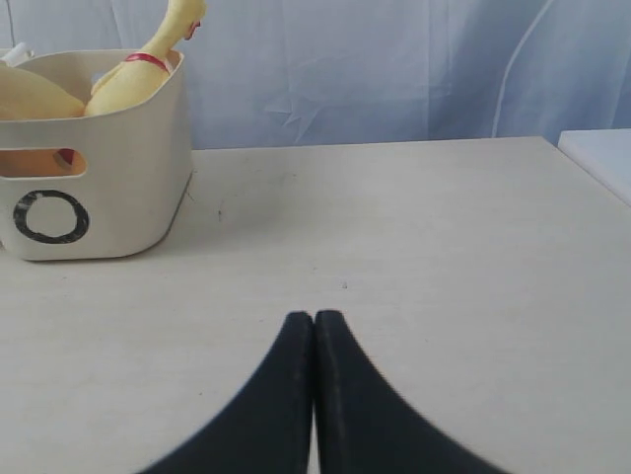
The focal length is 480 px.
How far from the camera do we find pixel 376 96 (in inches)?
30.63

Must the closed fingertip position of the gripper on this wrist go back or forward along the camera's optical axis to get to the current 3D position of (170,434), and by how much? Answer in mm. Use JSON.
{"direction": "forward", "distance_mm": 183}

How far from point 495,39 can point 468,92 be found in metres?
0.083

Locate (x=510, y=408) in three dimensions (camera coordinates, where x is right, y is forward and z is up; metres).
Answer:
(0.126, 0.314, -0.123)

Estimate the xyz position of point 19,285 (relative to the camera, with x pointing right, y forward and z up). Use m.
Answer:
(-0.260, 0.432, -0.061)

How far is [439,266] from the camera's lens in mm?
445

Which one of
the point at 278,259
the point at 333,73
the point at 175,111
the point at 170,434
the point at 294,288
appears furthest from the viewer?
the point at 333,73

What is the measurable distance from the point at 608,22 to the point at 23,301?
0.817 metres

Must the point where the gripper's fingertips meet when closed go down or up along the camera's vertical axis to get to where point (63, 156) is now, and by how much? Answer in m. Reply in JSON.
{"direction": "up", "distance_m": 0.083}

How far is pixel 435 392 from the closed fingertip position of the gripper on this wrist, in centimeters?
23.8

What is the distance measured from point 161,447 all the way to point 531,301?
0.981 feet

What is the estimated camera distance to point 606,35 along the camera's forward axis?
721 millimetres

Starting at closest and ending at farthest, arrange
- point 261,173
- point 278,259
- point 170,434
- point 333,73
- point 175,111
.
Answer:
point 170,434 < point 278,259 < point 175,111 < point 261,173 < point 333,73

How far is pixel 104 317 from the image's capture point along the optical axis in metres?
0.395

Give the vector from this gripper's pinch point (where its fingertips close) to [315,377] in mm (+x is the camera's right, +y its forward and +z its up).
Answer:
(1, -26, 1)

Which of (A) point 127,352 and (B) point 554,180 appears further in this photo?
(B) point 554,180

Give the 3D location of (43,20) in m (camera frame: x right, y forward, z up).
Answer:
(-0.399, 0.725, 0.289)

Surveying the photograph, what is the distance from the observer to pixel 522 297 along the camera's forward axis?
0.405 meters

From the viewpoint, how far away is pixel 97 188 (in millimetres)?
416

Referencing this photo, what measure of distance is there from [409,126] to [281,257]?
0.434m

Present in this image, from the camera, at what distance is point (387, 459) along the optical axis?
0.061 m

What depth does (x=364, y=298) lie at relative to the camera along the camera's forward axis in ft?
1.342

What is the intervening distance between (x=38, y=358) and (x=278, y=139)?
534mm

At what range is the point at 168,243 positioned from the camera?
48.5 centimetres

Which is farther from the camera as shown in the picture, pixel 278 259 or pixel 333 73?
pixel 333 73

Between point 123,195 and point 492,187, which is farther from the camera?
point 492,187

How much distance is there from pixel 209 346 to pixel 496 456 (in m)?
0.206
